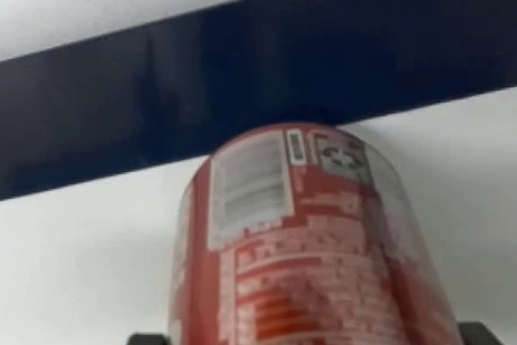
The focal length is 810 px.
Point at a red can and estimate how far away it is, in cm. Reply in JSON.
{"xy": [317, 344], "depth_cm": 13.1}
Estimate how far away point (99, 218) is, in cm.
21.8
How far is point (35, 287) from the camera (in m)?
0.237
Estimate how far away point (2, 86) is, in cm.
25.6
